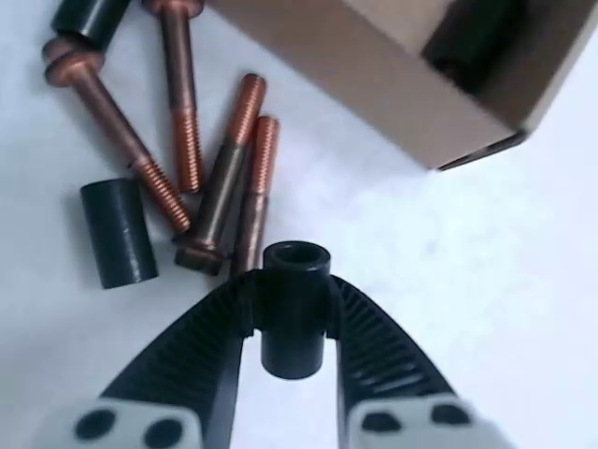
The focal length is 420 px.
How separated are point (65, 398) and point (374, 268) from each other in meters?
0.12

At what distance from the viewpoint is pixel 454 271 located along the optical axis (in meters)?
0.17

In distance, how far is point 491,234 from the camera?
0.18 metres

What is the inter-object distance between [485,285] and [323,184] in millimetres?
80

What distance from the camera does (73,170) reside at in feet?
0.49

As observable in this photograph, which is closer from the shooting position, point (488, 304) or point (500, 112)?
point (500, 112)

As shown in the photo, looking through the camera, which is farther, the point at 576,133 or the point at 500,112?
the point at 576,133

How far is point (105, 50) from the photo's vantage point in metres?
0.14

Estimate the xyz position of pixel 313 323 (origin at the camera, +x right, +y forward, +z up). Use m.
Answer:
(0.005, 0.118, -0.029)

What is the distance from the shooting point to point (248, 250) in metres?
0.15

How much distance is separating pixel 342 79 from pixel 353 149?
0.03m

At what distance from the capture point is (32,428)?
5.66 inches

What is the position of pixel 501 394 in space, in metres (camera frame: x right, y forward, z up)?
(0.085, 0.176, -0.073)

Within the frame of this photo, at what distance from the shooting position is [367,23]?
0.395ft

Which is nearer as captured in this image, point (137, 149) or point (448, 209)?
point (137, 149)

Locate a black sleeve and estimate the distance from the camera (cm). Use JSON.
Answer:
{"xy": [294, 323], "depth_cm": 11.7}

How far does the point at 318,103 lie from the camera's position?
0.550ft

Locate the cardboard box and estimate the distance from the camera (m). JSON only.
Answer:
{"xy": [374, 70], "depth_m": 0.136}
